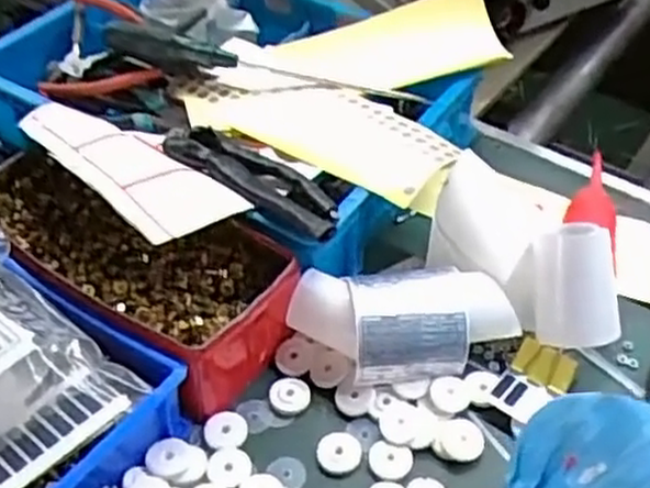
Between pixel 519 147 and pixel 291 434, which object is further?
pixel 519 147

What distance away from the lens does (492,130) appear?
0.784 m

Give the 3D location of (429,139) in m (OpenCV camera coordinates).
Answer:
(0.079, -0.079, 0.608)

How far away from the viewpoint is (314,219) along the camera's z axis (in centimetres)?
53.5

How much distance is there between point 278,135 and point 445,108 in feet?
0.447

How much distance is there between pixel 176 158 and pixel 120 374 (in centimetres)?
18.5

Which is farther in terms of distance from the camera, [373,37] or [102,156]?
[373,37]

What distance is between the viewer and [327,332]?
55.4 centimetres

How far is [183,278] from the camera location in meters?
0.587

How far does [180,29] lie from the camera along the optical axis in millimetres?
773

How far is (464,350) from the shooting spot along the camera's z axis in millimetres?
543

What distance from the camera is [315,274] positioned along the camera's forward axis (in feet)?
1.855

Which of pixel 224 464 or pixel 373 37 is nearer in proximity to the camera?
pixel 224 464

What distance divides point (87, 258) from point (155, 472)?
0.598 ft

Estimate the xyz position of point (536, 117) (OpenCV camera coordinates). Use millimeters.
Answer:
(218, -131, 833)

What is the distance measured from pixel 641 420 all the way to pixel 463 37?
1.422 feet

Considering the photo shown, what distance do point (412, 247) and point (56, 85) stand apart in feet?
1.072

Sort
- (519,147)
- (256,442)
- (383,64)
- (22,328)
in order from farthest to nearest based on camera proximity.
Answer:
(519,147)
(383,64)
(256,442)
(22,328)

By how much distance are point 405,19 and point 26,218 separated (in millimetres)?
351

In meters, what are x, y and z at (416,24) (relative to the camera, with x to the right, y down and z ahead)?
(0.079, -0.189, 0.699)

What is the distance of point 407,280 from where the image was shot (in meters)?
0.558

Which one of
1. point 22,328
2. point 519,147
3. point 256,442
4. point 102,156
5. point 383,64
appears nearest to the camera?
point 22,328

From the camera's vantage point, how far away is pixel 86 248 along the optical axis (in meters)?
0.608
